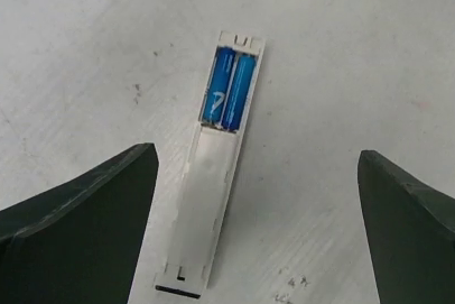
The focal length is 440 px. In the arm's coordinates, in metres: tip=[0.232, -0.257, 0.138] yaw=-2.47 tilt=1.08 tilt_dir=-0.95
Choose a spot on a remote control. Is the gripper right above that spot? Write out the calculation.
Remote control: pixel (212, 192)
Where the gripper would land: (245, 173)
Offset right in the picture ~ -0.018 m
Offset up in the picture ~ -0.011 m
Picture right, in the arm's axes = (cos(yaw), sin(yaw)) = (cos(-2.47), sin(-2.47)) = (-0.783, -0.622)
Picture up, in the arm's axes = (-sin(yaw), cos(yaw)) = (0.622, -0.783)
Move = offset right * picture right + offset up * picture up = -0.018 * (-0.783, -0.622) + (-0.011) * (0.622, -0.783) = (0.007, 0.020) m
New position = tip + move = (0.232, -0.257) + (0.007, 0.020) = (0.239, -0.237) m
Length of the move = sqrt(0.007**2 + 0.020**2) = 0.021 m
Lined up (within 0.02 m)? 0.021 >= 0.02, so no
